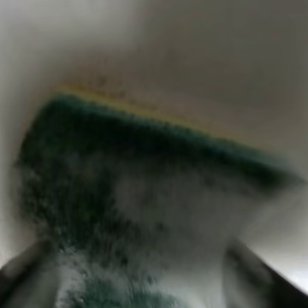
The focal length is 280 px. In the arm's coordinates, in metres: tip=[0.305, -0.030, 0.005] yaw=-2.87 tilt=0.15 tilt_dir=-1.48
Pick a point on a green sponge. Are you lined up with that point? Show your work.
Green sponge: pixel (146, 197)
Where the gripper would land: (135, 253)
Gap right in the image: about 0.002 m
Gap up in the image: about 0.023 m
Image right, in the arm's axes = (cos(yaw), sin(yaw)) = (cos(-2.87), sin(-2.87)) = (-0.963, -0.268)
Image up, in the arm's axes = (-sin(yaw), cos(yaw)) = (0.268, -0.963)
Move = gap right * image right + gap up * image up = 0.002 * (-0.963, -0.268) + 0.023 * (0.268, -0.963) = (0.004, -0.023) m
New position = tip + move = (0.305, -0.030) + (0.004, -0.023) = (0.309, -0.053) m
Length of the move = sqrt(0.004^2 + (-0.023)^2) = 0.023 m
Lined up (within 0.02 m)? 0.023 >= 0.02, so no
